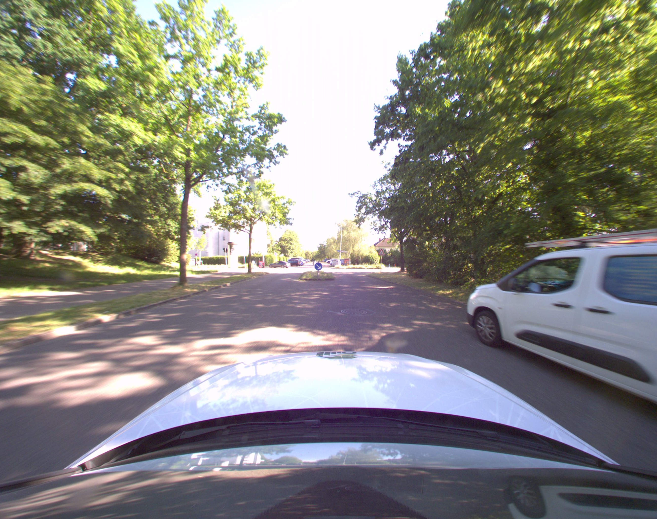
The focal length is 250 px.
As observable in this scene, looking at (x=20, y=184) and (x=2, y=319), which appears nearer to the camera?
(x=2, y=319)

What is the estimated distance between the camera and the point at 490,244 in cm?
872

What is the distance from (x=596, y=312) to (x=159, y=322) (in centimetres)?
838

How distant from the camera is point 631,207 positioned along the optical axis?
18.1 feet

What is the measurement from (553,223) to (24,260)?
29031mm

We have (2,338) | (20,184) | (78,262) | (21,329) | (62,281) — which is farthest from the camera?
(78,262)

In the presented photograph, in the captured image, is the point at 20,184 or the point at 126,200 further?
the point at 126,200

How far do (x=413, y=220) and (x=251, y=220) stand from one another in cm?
1824

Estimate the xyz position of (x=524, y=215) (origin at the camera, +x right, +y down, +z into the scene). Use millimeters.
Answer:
(5986, -1304, 7674)

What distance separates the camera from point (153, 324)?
621 centimetres

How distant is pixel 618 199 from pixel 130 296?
52.2 ft

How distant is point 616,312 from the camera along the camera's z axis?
2.64 m

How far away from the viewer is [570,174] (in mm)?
6125

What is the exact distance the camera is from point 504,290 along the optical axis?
4233mm

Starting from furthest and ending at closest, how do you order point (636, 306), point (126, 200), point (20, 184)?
point (126, 200)
point (20, 184)
point (636, 306)

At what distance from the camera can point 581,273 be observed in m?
3.05

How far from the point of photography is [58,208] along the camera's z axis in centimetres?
926

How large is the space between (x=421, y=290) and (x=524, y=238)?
5.40m

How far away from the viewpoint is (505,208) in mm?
9523

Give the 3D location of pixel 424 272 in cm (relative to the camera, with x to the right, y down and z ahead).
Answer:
(582, 92, 1571)

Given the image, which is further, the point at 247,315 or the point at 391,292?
the point at 391,292

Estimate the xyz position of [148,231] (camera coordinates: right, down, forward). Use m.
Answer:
(-10.77, -1.53, 14.31)

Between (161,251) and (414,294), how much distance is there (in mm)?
28286
